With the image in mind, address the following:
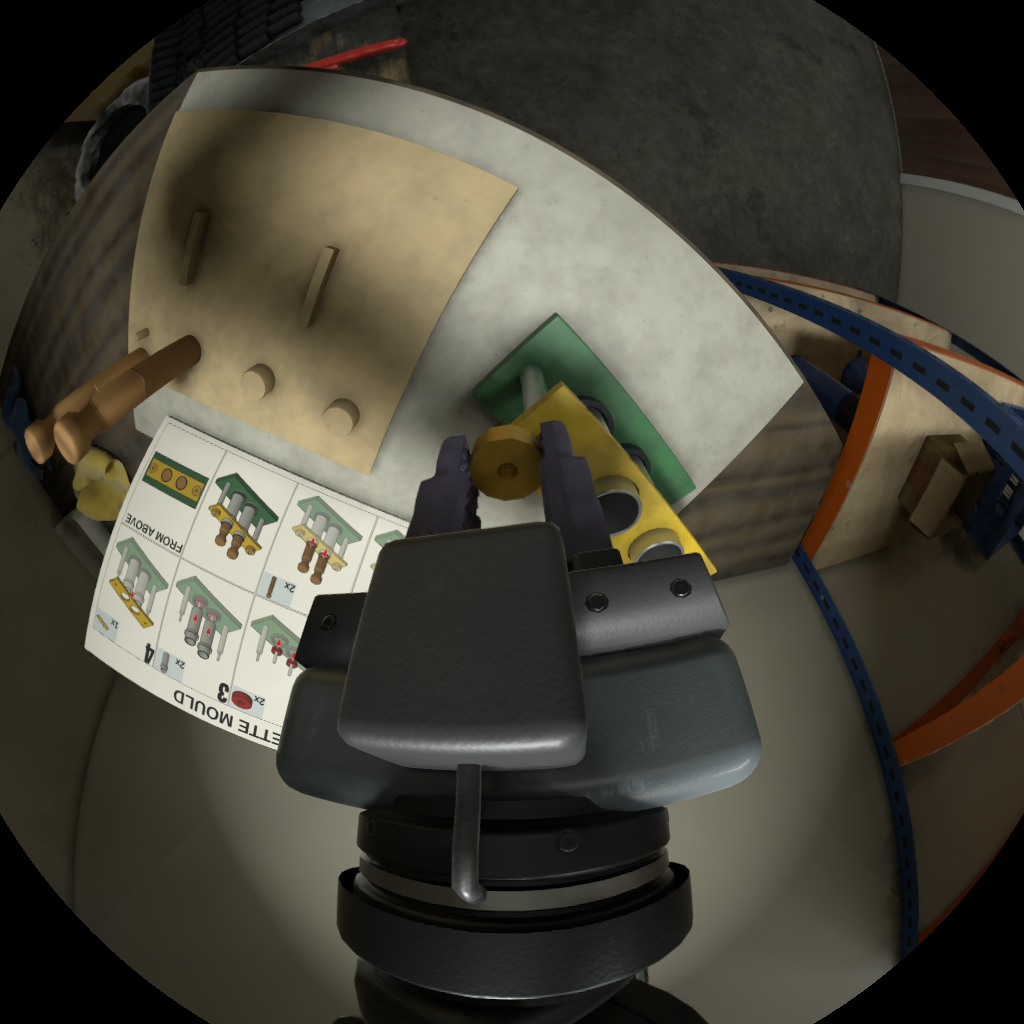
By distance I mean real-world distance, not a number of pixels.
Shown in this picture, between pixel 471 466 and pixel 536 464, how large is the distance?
2.6 cm

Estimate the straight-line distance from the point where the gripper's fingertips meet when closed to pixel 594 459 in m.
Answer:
0.072

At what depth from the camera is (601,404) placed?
28.4 centimetres

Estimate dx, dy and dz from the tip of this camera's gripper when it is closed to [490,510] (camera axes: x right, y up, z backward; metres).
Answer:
(-0.022, -0.023, -0.240)

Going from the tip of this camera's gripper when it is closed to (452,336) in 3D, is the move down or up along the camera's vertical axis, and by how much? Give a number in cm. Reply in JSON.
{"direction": "up", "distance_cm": 11.9}

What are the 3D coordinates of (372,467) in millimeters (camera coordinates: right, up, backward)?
(-142, 45, -345)

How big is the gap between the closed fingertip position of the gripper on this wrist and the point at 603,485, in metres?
0.079

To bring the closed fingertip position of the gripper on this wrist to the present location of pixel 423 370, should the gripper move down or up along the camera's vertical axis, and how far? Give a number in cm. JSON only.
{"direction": "up", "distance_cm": 9.7}

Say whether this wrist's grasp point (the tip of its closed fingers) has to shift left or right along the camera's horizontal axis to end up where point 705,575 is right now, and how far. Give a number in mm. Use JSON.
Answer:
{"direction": "right", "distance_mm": 43}

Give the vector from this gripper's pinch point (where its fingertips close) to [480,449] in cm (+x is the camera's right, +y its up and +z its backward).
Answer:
(-1.0, -0.1, 1.7)

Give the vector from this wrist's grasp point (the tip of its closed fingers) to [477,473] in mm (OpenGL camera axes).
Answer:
(-12, -9, 10)

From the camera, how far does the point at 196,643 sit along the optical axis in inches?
10.04

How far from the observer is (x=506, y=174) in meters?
0.178

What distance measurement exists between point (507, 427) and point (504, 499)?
0.032m

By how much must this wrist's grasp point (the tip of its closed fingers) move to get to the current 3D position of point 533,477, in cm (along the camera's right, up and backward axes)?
(1.1, -1.1, 0.8)

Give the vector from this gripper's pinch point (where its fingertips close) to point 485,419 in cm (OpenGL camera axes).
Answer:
(-2.2, 6.0, -16.5)

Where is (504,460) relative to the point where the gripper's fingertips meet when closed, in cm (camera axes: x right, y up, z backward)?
(-0.1, -0.4, 1.4)

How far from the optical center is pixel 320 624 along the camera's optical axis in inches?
2.91

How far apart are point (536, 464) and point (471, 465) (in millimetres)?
26

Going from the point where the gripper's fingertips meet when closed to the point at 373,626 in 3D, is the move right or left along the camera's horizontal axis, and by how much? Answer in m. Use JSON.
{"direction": "left", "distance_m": 0.018}
